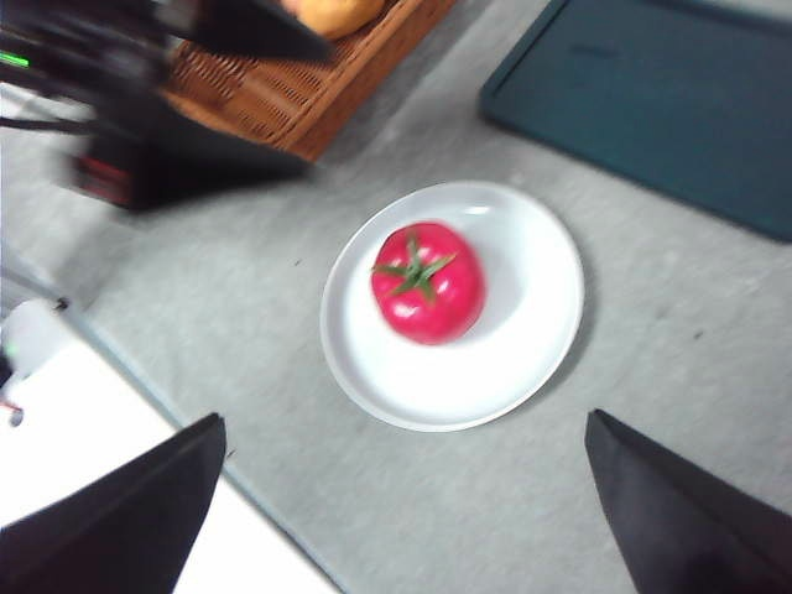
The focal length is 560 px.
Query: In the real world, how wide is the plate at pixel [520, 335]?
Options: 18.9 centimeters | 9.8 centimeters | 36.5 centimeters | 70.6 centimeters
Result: 18.9 centimeters
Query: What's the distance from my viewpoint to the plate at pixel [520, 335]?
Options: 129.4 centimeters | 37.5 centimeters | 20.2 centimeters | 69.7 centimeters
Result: 37.5 centimeters
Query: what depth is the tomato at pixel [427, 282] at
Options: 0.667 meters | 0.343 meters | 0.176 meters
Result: 0.343 meters
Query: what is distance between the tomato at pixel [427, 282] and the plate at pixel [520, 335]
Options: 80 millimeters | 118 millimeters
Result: 80 millimeters
